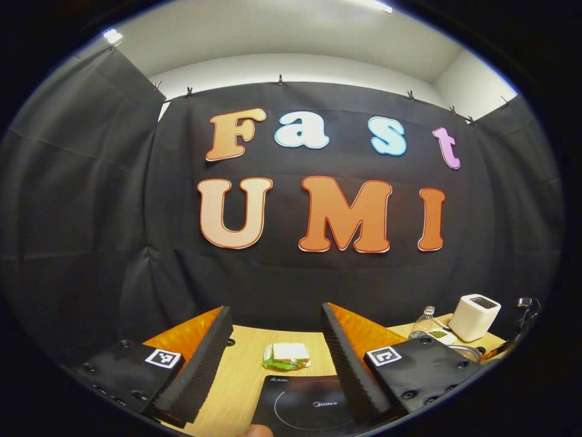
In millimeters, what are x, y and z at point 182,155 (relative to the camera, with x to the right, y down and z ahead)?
(-509, -345, 771)

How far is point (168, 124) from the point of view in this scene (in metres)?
0.78

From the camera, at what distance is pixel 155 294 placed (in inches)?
27.44

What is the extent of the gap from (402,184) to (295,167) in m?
0.45

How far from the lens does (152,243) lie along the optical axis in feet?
2.39

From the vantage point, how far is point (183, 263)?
72.1 cm

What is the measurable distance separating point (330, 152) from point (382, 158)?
0.23m

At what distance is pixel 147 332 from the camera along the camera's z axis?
1.904 feet

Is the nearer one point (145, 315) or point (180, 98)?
point (145, 315)

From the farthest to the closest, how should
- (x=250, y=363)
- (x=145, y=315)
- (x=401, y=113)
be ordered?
(x=401, y=113) → (x=145, y=315) → (x=250, y=363)

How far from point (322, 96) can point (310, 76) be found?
29.7cm

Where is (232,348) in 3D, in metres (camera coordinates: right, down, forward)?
(-0.178, 0.480, 0.475)

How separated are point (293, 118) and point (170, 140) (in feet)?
2.07

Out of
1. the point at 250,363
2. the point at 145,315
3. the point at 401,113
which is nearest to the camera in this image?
the point at 250,363

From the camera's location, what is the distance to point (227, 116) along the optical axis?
2.551ft

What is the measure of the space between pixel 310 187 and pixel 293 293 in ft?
1.48

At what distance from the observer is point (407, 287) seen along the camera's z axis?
2.167 feet

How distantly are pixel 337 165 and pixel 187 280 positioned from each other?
845 millimetres

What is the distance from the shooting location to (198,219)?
729 millimetres

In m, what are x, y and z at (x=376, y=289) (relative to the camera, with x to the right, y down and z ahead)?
(0.341, 0.310, 0.664)

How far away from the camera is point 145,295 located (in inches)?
25.34

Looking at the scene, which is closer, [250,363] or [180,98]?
[250,363]

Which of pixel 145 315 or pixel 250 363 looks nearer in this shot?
pixel 250 363
